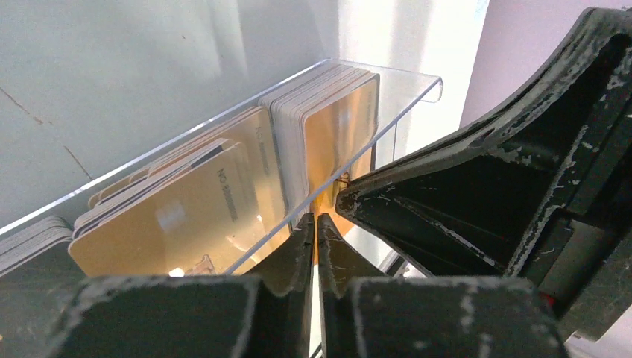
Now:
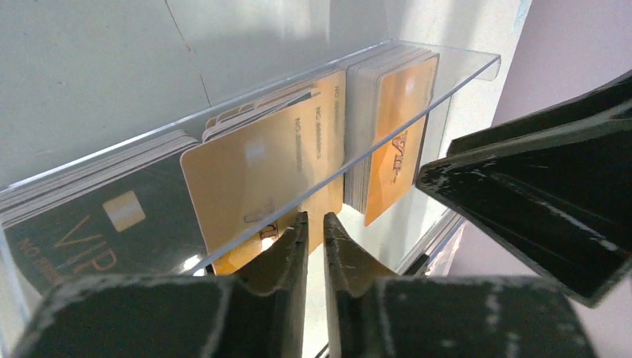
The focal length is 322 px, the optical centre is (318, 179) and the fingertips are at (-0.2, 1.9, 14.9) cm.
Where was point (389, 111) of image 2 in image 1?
[321, 149]
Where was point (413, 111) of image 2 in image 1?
[355, 145]
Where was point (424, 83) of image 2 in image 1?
[365, 109]
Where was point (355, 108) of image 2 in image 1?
[285, 151]
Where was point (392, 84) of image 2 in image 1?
[321, 120]
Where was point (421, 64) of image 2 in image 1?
[357, 90]
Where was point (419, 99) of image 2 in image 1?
[361, 129]
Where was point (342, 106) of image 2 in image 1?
[270, 149]
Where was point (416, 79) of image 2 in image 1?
[354, 108]
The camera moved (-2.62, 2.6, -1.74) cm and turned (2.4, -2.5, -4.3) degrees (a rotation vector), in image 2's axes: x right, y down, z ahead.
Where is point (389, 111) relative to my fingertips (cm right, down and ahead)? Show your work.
Same point in image 1: (321, 149)
Lens distortion: small
With the camera's turn undone = (321, 149) rotated by (-2.4, 2.5, 4.3) degrees = (337, 163)
Shift in x = 337 - 389 = -52 px
Pixels from centre = 337 - 318 = 19 px
Depth = (focal length * move right - pixels from centre * move ahead) / shift = (322 * (-2.62) - 19 * (-1.74)) / (-52) = (-843.64 - (-33.06)) / (-52) = -810.58 / (-52) = 15.6 cm
Right of the camera = (x - centre x) * depth / focal length = (389 - 318) * 15.6 / 322 = 3.4 cm
Down from the camera = (y - centre y) * depth / focal length = (111 - 179) * 15.6 / 322 = -3.3 cm
Offset = (right, down, depth) - fingertips = (3.4, -3.3, 15.6) - (-0.2, 1.9, 14.9) = (3.6, -5.2, 0.7) cm
If I closed now, would that point be between the fingertips? no
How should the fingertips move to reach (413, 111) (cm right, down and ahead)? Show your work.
Same point in image 1: (355, 145)
Lens distortion: small
With the camera's turn undone = (355, 145) rotated by (-2.4, 2.5, 4.3) degrees = (371, 162)
Shift in y = 162 - 111 = 51 px
Pixels from centre = 162 - 179 = -17 px
Depth = (focal length * move down - pixels from centre * move ahead) / shift = (322 * 2.6 - (-17) * (-1.74)) / 51 = (837.2 - 29.58) / 51 = 807.62 / 51 = 15.8 cm
Right of the camera = (x - centre x) * depth / focal length = (413 - 318) * 15.8 / 322 = 4.7 cm
Down from the camera = (y - centre y) * depth / focal length = (111 - 179) * 15.8 / 322 = -3.3 cm
Offset = (right, down, depth) - fingertips = (4.7, -3.3, 15.8) - (-0.2, 1.9, 14.9) = (4.9, -5.2, 0.9) cm
If I closed now, would that point be between the fingertips? no
